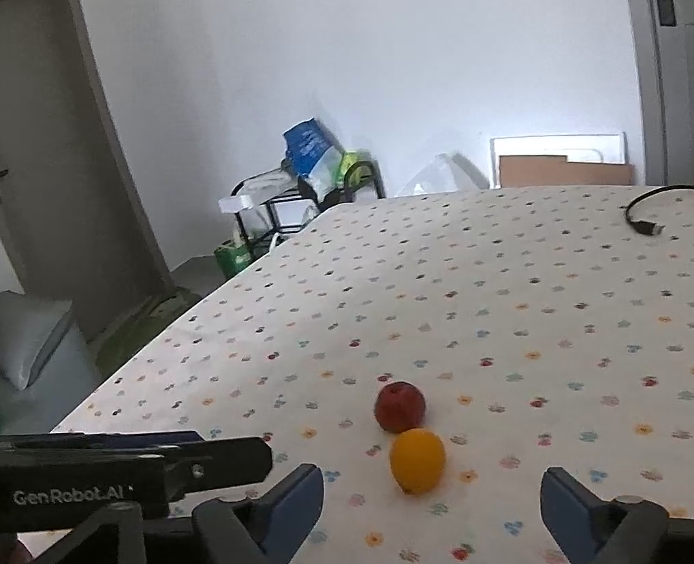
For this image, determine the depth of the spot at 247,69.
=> 81.7in.
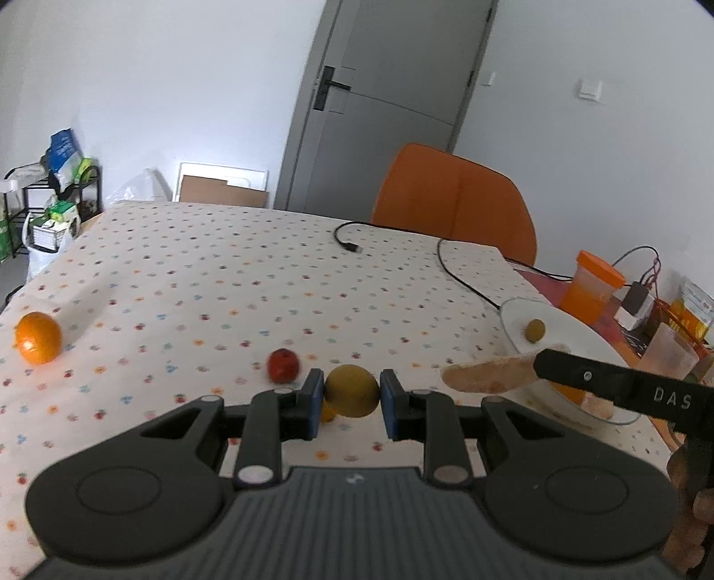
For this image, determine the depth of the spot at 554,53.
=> 37.6in.
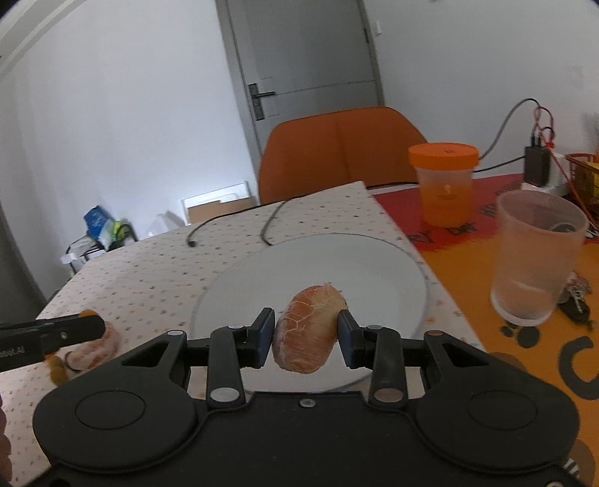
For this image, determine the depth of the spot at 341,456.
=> 1.6in.
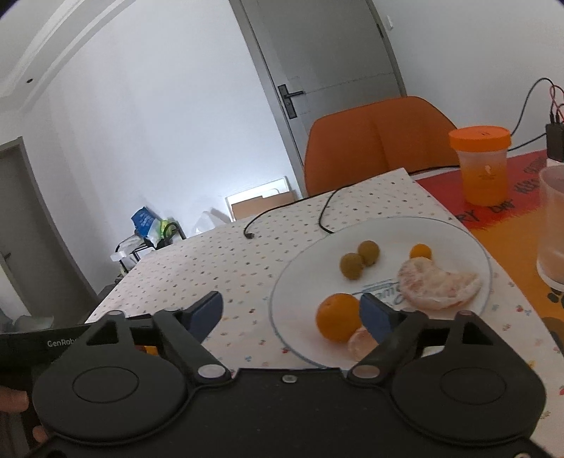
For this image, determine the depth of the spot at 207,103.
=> 61.8in.
